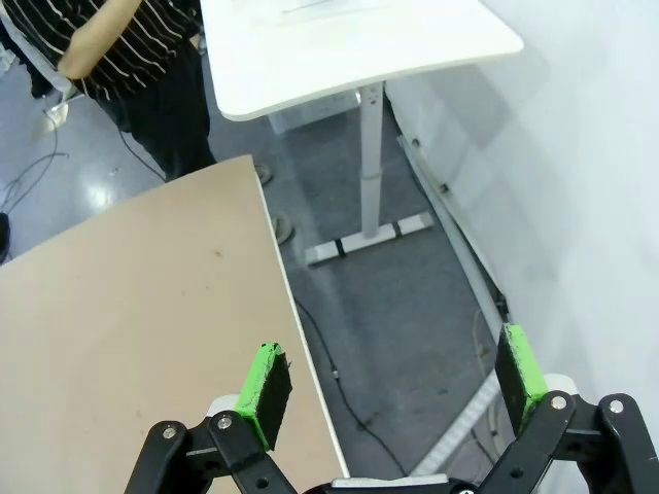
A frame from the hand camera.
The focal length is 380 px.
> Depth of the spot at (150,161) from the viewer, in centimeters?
183.1 centimeters
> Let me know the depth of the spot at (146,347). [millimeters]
433 millimeters
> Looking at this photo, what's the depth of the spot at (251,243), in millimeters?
494 millimeters
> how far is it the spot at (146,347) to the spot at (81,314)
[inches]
5.0 inches
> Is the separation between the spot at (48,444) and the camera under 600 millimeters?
yes
